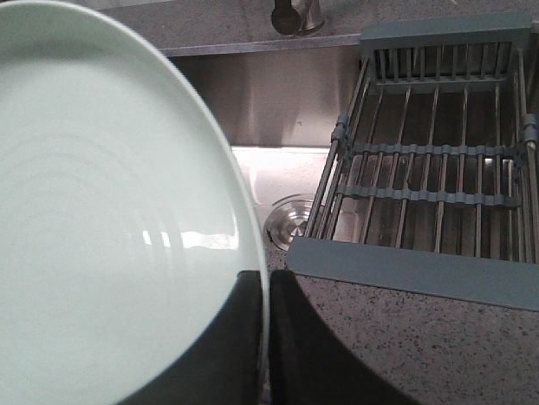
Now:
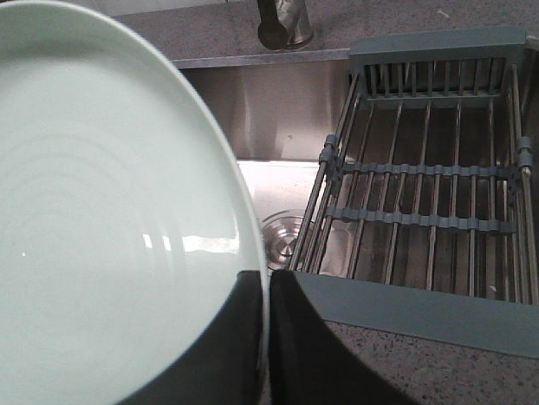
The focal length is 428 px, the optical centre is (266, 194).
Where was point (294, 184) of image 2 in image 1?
[303, 169]
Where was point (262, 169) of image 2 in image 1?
[271, 155]
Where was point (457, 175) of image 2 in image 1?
[464, 154]
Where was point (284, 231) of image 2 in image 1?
[294, 213]
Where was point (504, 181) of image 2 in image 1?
[509, 160]
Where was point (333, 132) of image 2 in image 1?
[343, 114]
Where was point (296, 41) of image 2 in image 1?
[308, 27]
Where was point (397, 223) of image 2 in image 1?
[406, 199]
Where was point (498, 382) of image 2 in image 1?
[504, 333]
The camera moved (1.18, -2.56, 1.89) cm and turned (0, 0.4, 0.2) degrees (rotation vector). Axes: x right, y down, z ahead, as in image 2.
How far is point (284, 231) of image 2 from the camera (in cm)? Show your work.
Same point in image 1: (294, 213)
Lens distortion: small
Without the rotation = (294, 213) rotated by (0, -0.4, -0.2) degrees = (291, 213)
Disparity in y = 213 - 231 = -18 px
Pixels from centre = 213 - 194 = 19 px
Depth = (focal length * move down - pixels from centre * move ahead) / disparity = (428 * (-2.56) - 19 * 1.89) / (-18) = (-1095.68 - 35.91) / (-18) = -1131.59 / (-18) = 62.9 cm
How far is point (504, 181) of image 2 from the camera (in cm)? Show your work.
Same point in image 1: (509, 160)
Lens distortion: small
Without the rotation = (509, 160) rotated by (0, -0.4, -0.2) degrees = (505, 159)
Disparity in y = 159 - 181 = -22 px
Pixels from centre = 159 - 194 = -35 px
Depth = (focal length * move down - pixels from centre * move ahead) / disparity = (428 * (-2.56) - (-35) * 1.89) / (-22) = (-1095.68 - (-66.15)) / (-22) = -1029.53 / (-22) = 46.8 cm
